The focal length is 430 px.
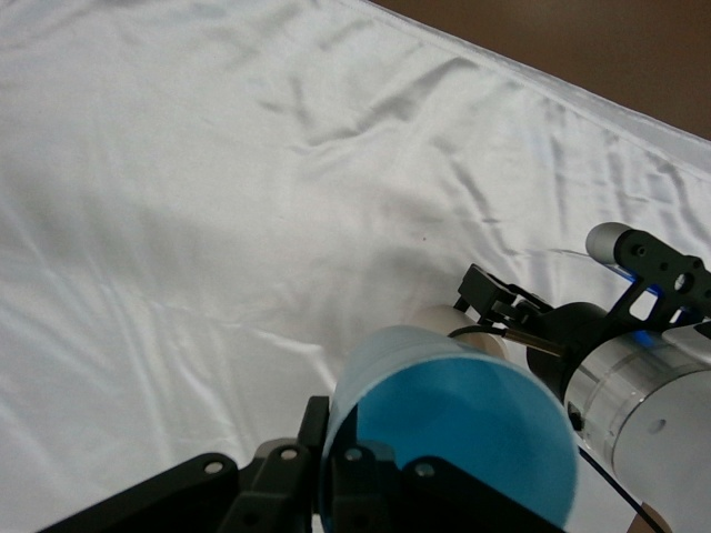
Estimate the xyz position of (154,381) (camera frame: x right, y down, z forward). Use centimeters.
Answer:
(-22.0, 11.9, 46.2)

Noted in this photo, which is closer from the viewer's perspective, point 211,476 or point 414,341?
point 211,476

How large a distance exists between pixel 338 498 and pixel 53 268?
0.440 metres

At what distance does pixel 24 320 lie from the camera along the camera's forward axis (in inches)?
16.67

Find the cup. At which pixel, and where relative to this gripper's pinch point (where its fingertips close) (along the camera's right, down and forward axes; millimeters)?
[454, 439], offset (55, 15, 33)

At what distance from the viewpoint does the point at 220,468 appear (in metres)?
0.110

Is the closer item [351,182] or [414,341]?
[414,341]

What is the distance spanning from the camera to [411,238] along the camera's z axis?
0.473 m

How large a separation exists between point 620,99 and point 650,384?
1.288 ft

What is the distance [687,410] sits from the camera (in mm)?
193

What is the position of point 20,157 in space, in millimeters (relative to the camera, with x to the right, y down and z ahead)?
(-308, -104, 389)

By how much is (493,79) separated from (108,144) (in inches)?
15.24

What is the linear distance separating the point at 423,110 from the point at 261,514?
42.4 centimetres

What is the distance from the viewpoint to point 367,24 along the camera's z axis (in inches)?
16.26

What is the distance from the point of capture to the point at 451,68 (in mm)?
437

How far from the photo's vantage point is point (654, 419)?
0.663 ft

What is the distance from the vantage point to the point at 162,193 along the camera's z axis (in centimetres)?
41.8

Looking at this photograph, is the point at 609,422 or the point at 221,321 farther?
the point at 221,321

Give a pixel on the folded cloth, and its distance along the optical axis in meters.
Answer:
(222, 167), 0.422 meters
